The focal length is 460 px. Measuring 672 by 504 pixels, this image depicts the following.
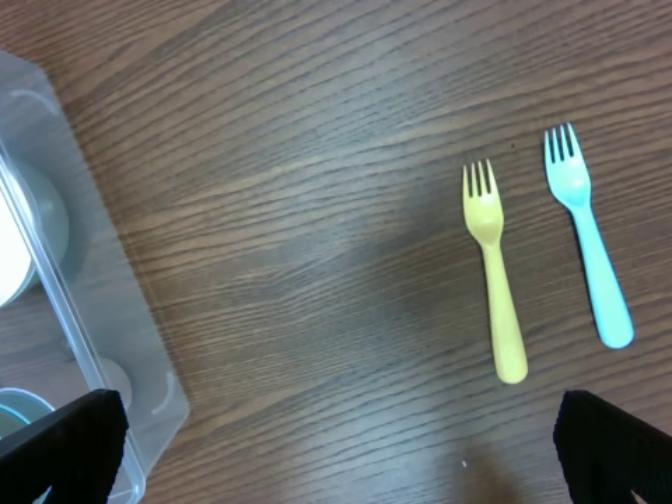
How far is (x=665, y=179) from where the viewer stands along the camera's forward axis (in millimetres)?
300

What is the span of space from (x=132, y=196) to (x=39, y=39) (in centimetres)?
13.4

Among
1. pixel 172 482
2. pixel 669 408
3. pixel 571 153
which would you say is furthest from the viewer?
pixel 172 482

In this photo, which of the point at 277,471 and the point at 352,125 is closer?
the point at 352,125

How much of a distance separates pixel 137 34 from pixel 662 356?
43.9 cm

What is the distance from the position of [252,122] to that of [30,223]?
0.155 meters

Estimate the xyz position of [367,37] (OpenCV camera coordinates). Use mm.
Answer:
(21, -146, 308)

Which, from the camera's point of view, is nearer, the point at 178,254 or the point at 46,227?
the point at 46,227

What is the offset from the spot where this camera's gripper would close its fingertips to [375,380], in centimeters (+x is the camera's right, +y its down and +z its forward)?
(3.1, 6.3, 25.0)

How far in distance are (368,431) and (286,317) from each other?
0.362 ft

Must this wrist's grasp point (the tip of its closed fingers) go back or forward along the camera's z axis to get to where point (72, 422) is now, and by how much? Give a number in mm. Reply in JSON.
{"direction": "back", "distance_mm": 17}

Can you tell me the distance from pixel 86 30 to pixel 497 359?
15.10 inches

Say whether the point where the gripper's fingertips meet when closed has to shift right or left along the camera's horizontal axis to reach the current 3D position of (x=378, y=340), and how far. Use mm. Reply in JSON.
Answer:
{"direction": "right", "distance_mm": 33}

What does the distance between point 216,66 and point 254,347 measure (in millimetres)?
210

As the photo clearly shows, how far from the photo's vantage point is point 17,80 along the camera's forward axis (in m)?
0.297

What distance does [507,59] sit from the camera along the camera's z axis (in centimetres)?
30.0

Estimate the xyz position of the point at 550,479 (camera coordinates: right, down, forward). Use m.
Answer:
(0.162, 0.172, 0.341)

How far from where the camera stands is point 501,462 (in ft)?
1.128

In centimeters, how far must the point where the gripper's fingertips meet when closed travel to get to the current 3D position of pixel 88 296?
24.4

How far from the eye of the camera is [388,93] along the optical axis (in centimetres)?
31.2

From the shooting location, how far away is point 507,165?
1.018 ft

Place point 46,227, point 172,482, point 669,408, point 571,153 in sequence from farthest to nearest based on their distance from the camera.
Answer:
point 172,482
point 669,408
point 571,153
point 46,227

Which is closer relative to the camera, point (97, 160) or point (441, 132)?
point (441, 132)

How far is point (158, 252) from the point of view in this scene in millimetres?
349

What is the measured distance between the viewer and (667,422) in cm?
32.4

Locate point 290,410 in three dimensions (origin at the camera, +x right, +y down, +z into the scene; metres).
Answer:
(-0.036, 0.125, 0.357)

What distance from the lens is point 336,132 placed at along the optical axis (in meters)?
0.320
